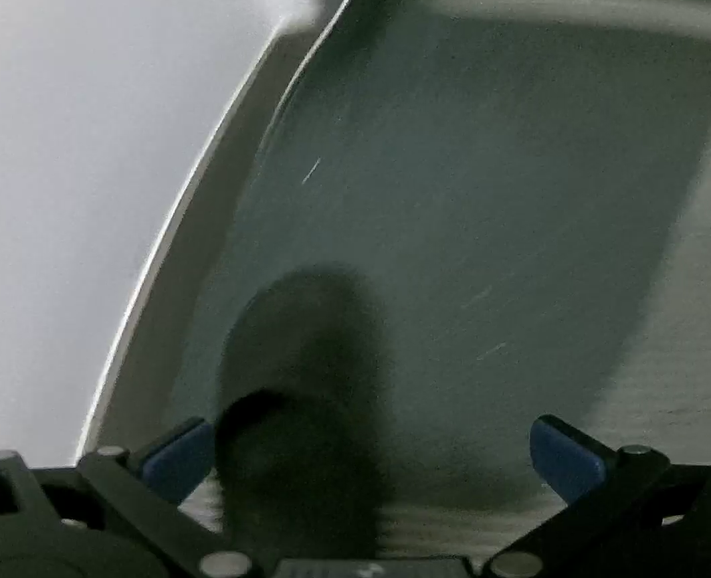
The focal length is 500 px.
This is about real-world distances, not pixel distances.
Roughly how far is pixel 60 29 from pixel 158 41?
0.122 meters

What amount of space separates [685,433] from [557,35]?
0.543 metres

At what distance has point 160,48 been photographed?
1.302 feet

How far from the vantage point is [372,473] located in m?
0.317

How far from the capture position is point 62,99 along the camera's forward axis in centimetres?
29.3

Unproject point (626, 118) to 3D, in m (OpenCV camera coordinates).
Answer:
(0.290, -0.188, 0.462)

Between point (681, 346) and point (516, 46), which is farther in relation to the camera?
point (516, 46)

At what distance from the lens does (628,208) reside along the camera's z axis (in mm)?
395

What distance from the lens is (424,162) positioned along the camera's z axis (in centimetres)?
47.9

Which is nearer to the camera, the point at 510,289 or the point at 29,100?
the point at 29,100

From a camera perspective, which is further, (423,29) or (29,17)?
(423,29)

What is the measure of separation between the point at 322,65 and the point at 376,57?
88 millimetres

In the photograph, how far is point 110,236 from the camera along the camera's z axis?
35.1 cm

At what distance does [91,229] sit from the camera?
0.332 metres

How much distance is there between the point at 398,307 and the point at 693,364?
234mm

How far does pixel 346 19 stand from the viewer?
0.553 meters

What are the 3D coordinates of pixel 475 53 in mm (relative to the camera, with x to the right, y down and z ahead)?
(151, -305, 581)
